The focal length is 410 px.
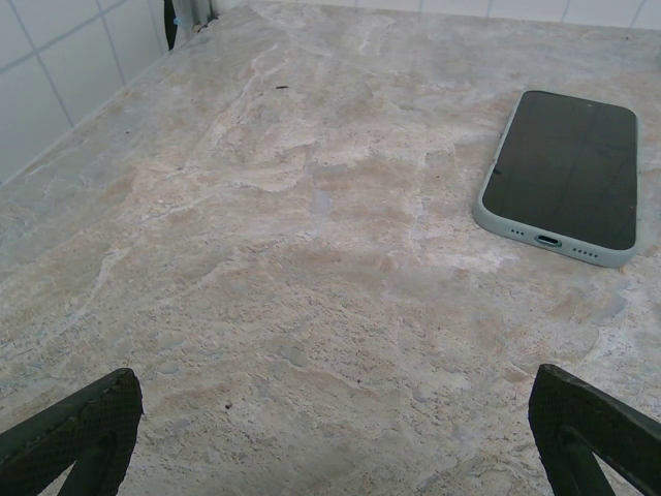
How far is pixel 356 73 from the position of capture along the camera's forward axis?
0.330 m

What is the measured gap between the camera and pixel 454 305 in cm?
17.0

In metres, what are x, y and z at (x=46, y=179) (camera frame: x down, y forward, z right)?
(-0.041, 0.230, -0.162)

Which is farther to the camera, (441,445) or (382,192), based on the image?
(382,192)

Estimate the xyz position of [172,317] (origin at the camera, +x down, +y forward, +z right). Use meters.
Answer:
(0.028, 0.165, -0.064)

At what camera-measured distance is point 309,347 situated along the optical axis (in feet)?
0.511

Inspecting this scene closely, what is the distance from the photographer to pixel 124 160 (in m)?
0.243

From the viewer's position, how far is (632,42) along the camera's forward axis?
38.4 cm

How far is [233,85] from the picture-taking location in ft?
1.034

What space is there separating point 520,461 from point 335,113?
23.3 cm

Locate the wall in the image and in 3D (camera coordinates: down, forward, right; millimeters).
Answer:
[62,62], at (-152, 324, -216)

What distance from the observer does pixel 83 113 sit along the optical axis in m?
0.347

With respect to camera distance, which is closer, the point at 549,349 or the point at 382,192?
the point at 549,349

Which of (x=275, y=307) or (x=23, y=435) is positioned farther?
(x=275, y=307)

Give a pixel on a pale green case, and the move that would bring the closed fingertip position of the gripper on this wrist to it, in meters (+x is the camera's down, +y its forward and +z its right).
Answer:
(516, 231), offset (-0.042, 0.098, 0.088)

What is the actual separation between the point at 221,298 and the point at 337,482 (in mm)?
85

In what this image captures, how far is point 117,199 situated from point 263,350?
0.128 m

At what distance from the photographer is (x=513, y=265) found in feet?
0.609

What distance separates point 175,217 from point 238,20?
1.031ft
